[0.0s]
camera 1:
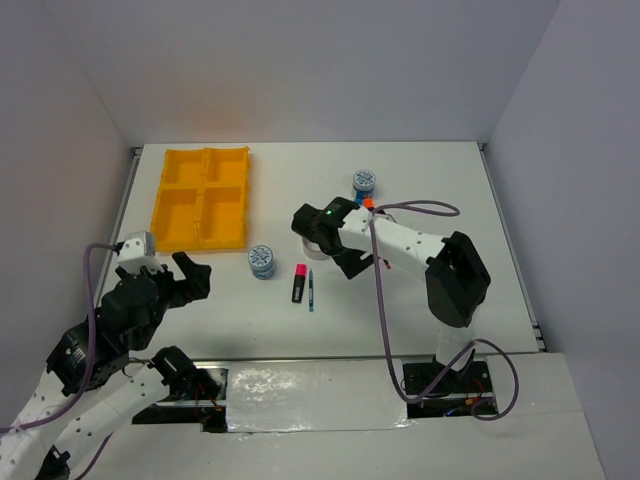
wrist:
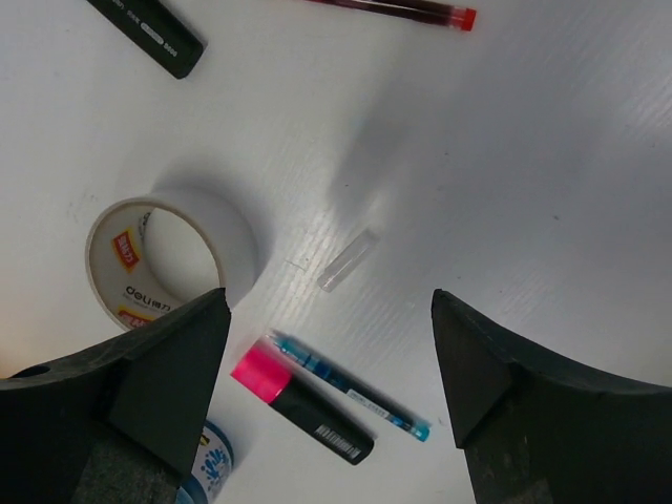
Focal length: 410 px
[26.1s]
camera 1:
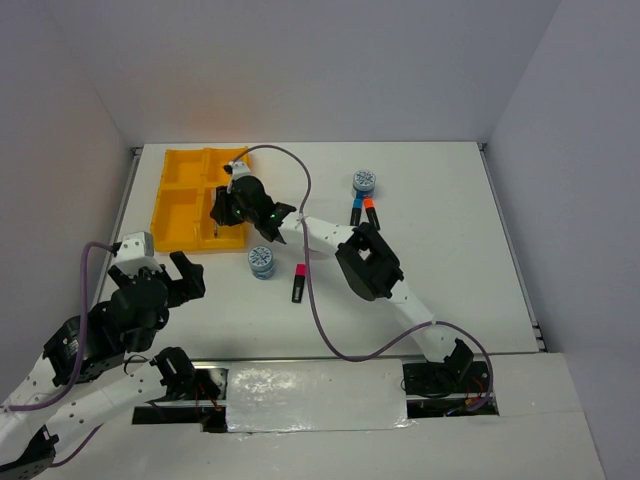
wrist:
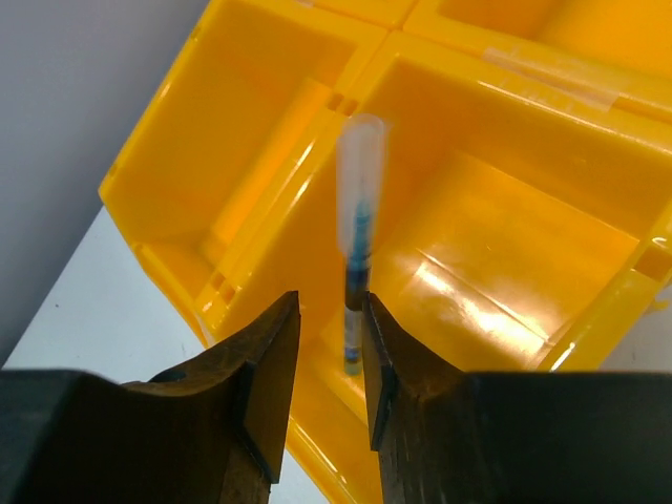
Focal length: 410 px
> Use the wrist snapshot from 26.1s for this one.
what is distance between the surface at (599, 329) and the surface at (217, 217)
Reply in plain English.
Somewhere around 0.238 m.
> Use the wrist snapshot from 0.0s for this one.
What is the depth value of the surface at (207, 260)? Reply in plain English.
It's roughly 0.262 m from the lens.
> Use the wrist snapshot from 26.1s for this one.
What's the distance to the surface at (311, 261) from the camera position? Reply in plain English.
The surface at (311, 261) sits about 0.181 m away.
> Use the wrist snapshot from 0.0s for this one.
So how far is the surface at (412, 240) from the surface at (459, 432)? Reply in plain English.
Around 0.132 m, point to point.
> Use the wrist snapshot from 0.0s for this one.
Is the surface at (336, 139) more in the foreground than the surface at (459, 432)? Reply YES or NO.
NO
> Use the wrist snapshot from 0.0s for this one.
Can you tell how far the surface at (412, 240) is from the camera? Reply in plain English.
The depth is 0.235 m.
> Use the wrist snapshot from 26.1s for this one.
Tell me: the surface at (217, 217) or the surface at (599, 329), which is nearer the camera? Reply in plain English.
The surface at (599, 329) is nearer.
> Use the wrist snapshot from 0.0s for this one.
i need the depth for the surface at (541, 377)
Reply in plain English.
About 0.074 m.
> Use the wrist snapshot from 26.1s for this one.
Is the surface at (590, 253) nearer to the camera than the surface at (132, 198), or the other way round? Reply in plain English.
The surface at (590, 253) is closer.
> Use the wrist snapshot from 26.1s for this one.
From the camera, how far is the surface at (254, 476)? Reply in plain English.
0.078 m.
